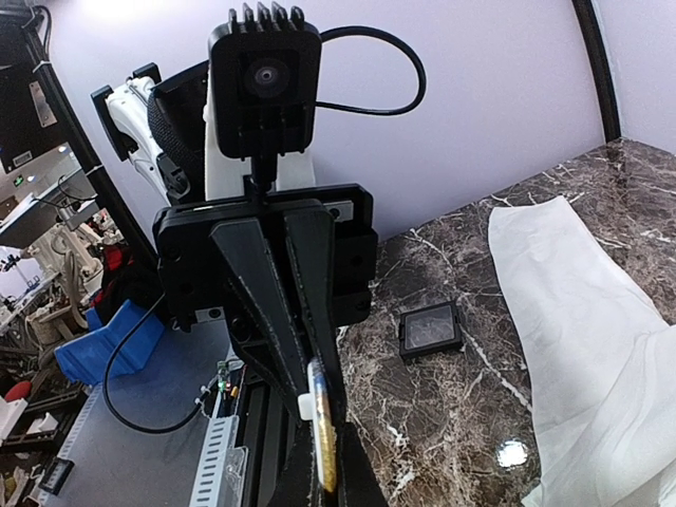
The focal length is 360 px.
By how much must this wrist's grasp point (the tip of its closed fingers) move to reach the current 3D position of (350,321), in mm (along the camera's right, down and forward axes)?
(11, -18, 87)

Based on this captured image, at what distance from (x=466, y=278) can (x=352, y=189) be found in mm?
332

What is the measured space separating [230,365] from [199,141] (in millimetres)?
387

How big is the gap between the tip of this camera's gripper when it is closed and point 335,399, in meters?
0.011

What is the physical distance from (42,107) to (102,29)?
273 mm

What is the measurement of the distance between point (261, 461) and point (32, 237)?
2.981 ft

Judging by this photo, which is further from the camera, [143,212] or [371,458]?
[143,212]

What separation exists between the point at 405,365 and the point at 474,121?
44.1 centimetres

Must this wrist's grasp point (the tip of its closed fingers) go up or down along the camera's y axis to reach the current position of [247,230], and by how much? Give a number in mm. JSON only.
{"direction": "up", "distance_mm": 61}

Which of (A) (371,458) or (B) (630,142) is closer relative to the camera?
(A) (371,458)

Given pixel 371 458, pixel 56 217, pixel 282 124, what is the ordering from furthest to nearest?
pixel 56 217, pixel 371 458, pixel 282 124

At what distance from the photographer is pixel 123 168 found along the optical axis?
61.0 centimetres

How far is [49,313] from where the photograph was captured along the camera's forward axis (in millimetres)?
1952

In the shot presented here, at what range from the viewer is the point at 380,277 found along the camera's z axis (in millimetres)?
543

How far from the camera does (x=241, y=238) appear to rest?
0.423 feet

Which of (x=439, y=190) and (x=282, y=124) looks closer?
(x=282, y=124)

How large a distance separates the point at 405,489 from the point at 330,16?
0.630 meters

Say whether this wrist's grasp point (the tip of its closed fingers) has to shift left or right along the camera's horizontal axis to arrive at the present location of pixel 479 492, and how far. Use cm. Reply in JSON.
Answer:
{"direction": "right", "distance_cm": 11.6}

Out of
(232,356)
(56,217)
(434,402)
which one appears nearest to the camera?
(434,402)

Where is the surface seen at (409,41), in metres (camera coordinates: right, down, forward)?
(0.133, -0.350, 0.515)

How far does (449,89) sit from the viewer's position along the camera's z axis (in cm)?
54.9

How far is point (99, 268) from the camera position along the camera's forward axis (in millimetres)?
1146

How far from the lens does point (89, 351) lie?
1.916 feet

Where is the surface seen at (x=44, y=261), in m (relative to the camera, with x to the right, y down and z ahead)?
(-2.353, 0.056, 2.364)

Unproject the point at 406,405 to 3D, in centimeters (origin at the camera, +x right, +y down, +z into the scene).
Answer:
(7.6, 14.7, 32.8)

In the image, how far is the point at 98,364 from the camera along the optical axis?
23.59 inches

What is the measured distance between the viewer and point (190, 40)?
1.662ft
